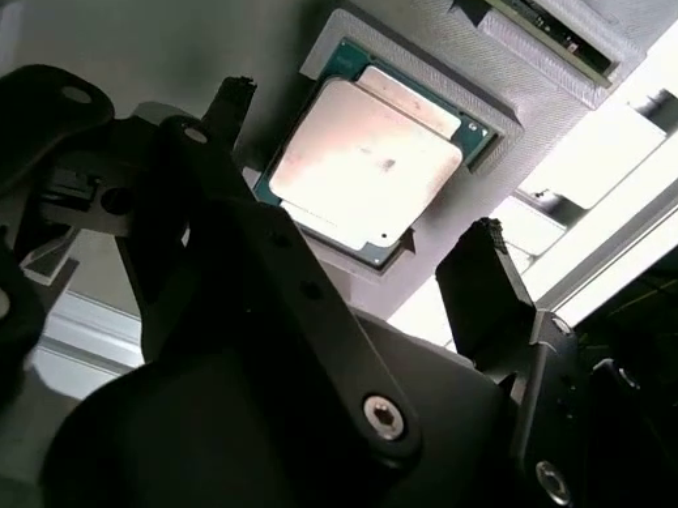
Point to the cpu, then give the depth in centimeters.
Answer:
(366, 158), 13.8 centimeters

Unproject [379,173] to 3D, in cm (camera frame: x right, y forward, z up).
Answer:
(1.1, 14.1, 2.2)

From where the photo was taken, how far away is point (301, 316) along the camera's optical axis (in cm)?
7.6

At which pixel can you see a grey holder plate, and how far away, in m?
(328,45), 0.122 m

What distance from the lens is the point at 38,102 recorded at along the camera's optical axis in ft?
0.29

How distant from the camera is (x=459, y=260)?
0.15 m

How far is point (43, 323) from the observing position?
0.199ft

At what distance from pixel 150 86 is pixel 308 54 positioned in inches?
1.88

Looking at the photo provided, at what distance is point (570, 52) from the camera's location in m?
0.11

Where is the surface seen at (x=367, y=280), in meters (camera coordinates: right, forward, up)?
(0.009, 0.167, -0.008)

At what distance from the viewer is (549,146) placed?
151mm

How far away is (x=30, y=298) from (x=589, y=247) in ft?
0.57

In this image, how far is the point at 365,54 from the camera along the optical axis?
0.411ft

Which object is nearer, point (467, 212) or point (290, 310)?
point (290, 310)

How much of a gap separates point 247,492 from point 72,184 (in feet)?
0.21

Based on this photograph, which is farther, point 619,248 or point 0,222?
point 619,248

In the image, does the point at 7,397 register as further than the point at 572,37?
No

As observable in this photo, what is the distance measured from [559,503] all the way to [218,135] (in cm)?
9.7

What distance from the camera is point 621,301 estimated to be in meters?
1.29
